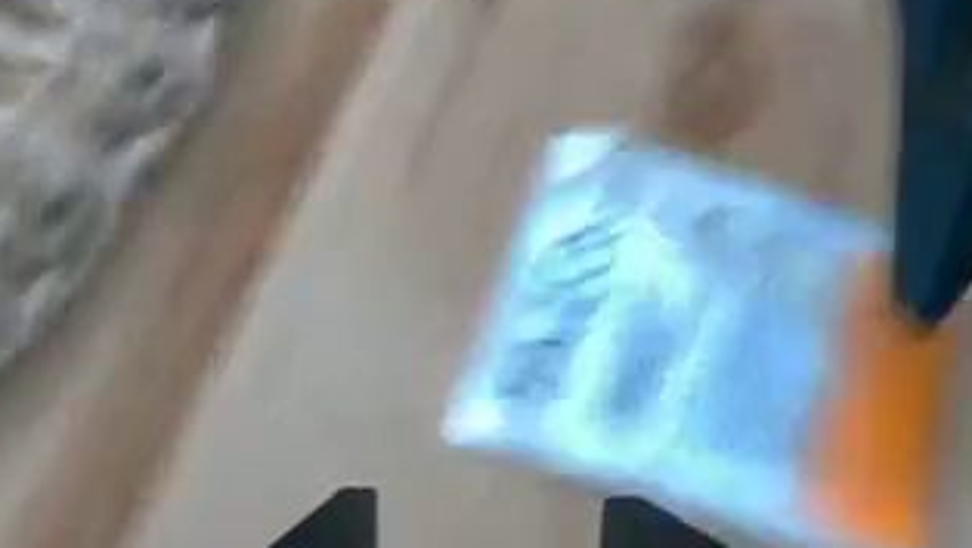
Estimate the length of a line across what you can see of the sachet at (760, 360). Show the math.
Real size ≈ 8.4 cm
Edges: (501, 274), (941, 421)
Size in the image = sqrt((941 - 501)^2 + (421 - 274)^2) = 464 px
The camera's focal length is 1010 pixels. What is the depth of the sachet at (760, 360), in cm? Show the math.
Distance from the camera = focal length * real size / size in the image = 1010 * 8.4 / 464 = 18.3 cm
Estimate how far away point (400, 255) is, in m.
0.18
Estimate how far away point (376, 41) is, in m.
0.19
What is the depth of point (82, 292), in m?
0.17
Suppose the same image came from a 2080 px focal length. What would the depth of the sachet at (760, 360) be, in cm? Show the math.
Distance from the camera = focal length * real size / size in the image = 2080 * 8.4 / 464 = 37.7 cm
